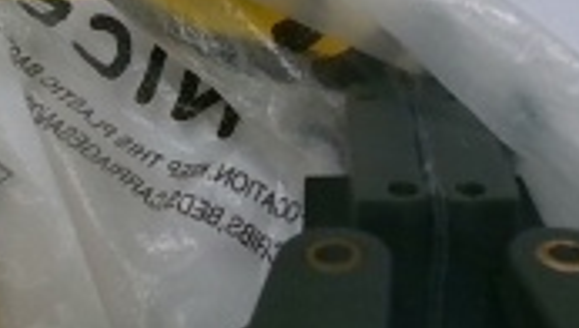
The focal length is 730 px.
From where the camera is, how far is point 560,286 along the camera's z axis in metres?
0.065

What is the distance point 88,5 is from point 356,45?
2.04 inches

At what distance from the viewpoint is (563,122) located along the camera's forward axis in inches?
3.56

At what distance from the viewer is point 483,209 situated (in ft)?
0.258

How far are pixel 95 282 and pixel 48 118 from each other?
1.21 inches

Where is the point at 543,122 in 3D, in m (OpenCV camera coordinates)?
(0.033, -0.005, 0.092)

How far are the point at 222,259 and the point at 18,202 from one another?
3.9cm

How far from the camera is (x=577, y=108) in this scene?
9.0 centimetres

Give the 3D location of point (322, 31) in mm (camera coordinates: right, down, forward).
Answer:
(5, -21, 114)

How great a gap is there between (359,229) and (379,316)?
18mm

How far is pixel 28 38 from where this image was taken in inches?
5.23

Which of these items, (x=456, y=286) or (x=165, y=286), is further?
(x=165, y=286)

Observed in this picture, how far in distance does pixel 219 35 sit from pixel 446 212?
5.6cm

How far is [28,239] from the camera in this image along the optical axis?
12.0 cm

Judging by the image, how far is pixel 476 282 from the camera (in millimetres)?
80

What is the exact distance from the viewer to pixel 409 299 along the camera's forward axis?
0.081 m

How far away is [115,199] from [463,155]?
5.7 centimetres

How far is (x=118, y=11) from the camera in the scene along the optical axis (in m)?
0.129

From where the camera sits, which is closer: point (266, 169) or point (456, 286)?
point (456, 286)

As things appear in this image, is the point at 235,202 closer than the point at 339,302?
No

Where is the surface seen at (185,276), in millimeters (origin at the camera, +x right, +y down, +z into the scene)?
(-15, 16, 108)
